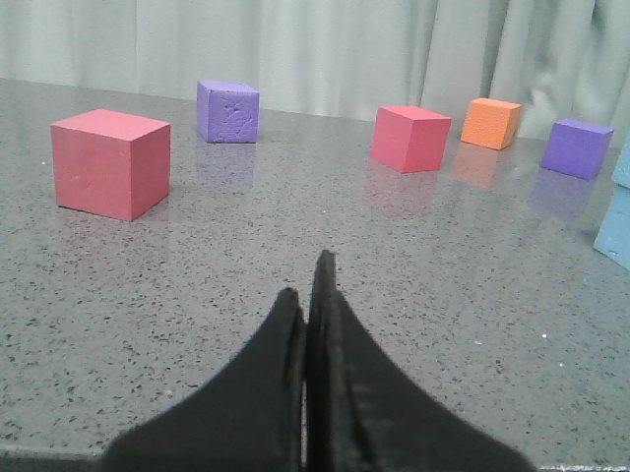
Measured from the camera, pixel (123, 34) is 71.3 centimeters away.
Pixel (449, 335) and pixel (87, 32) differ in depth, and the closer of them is pixel (449, 335).
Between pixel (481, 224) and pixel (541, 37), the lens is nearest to pixel (481, 224).
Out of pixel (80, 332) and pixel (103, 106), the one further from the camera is pixel (103, 106).
